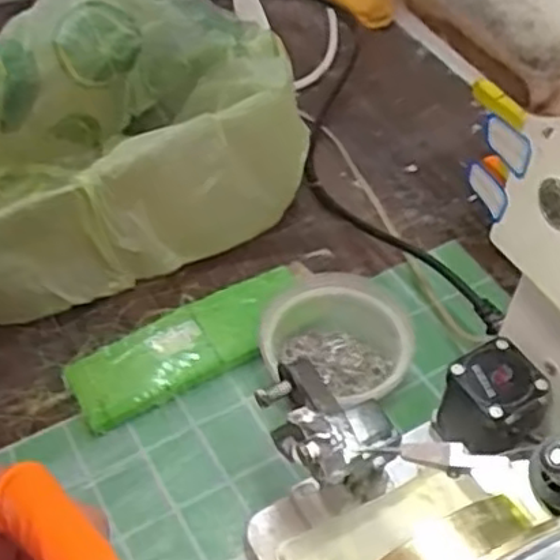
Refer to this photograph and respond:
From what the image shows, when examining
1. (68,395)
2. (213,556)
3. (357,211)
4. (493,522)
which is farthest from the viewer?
(357,211)

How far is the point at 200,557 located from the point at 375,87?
0.475m

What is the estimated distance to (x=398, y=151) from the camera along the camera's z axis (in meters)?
0.698

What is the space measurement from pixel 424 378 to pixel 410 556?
280 millimetres

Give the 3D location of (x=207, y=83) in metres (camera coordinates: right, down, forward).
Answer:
(-0.055, -0.147, 0.609)

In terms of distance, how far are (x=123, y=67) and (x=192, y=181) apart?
0.129 m

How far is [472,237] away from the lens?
2.088ft

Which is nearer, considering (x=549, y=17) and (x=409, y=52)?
(x=549, y=17)

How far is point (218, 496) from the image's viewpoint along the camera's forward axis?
495 millimetres

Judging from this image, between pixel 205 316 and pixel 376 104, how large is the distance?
297mm

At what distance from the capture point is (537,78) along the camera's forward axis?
132mm

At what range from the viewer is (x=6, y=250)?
535 mm

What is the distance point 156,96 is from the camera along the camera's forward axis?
64.0cm

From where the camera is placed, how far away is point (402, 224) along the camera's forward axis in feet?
2.120

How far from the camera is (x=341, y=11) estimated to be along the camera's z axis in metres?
0.852

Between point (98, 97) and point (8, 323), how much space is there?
19.7 cm

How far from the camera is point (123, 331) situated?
56.2cm

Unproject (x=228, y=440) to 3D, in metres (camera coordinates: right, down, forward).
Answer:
(-0.035, 0.108, 0.518)

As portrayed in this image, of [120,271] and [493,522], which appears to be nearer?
[493,522]

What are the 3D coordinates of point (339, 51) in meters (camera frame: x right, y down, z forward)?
(0.058, -0.220, 0.789)

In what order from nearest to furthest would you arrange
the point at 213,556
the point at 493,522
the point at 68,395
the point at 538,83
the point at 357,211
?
the point at 538,83 < the point at 493,522 < the point at 213,556 < the point at 68,395 < the point at 357,211

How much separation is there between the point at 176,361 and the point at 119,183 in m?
0.130

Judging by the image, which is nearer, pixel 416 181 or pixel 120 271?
pixel 120 271
